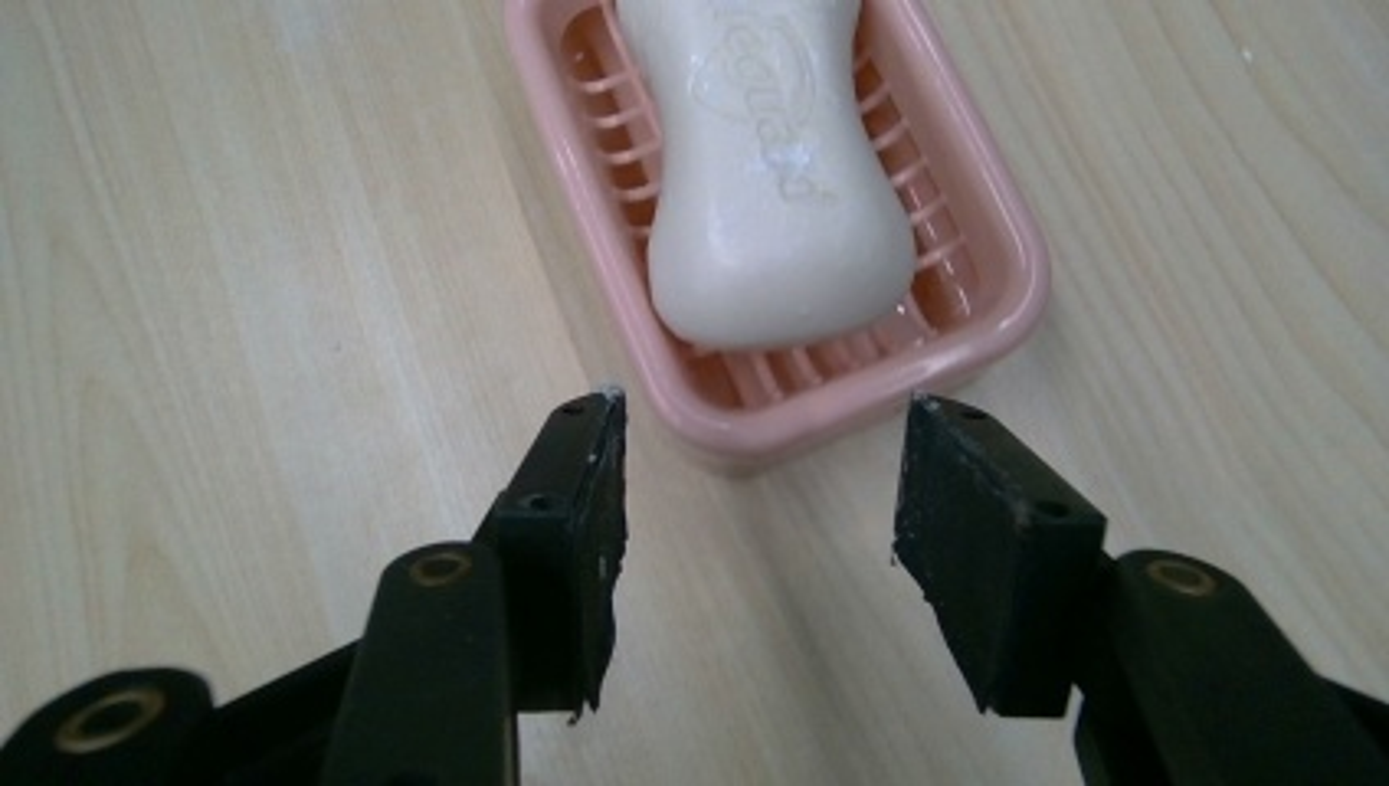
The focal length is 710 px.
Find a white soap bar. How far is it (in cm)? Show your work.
Location: (784, 250)
Opposite edges: (662, 178), (873, 153)
Size in pixels = sqrt((873 - 662)^2 + (178 - 153)^2) = 212 px
Physical size ≈ 3.9 cm
Distance = focal length * physical size / size in pixels = 710 * 3.9 / 212 = 13.1 cm
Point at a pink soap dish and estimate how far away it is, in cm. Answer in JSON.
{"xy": [784, 401], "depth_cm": 13.6}
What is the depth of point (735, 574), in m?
0.161
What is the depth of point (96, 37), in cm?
19.5
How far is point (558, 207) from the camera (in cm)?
18.0
